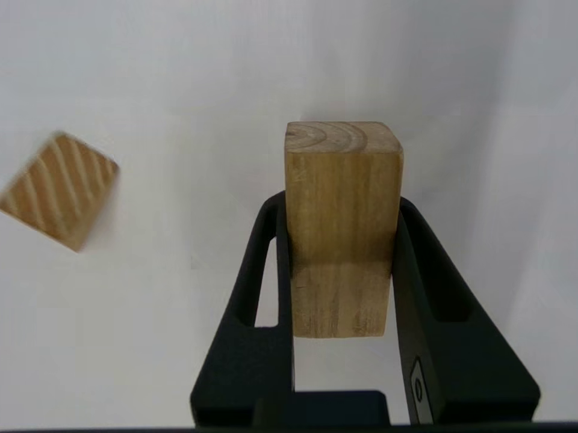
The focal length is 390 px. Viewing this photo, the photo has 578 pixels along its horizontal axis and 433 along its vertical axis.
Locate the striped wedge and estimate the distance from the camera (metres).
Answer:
[56,190], 0.147 metres

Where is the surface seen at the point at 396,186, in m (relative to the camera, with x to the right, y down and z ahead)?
(0.028, -0.008, 0.099)

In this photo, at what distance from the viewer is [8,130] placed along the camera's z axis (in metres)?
0.152

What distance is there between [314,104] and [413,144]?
0.038 metres

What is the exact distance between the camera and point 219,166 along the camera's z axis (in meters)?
0.150

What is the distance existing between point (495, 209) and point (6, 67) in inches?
7.29

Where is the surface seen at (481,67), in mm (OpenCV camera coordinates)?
(63, -49, 124)

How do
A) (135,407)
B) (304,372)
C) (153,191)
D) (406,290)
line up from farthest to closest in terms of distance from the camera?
(135,407)
(304,372)
(153,191)
(406,290)

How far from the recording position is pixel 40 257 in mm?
179

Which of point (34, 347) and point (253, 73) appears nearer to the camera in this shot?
point (253, 73)

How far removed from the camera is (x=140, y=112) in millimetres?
144

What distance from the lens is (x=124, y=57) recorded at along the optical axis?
0.445 feet

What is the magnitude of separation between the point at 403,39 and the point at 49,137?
0.133 m

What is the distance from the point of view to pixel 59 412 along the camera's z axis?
9.03 inches

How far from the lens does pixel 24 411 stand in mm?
232

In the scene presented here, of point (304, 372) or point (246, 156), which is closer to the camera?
point (246, 156)

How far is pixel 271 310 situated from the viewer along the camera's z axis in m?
0.179

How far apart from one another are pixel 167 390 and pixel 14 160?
13.4cm
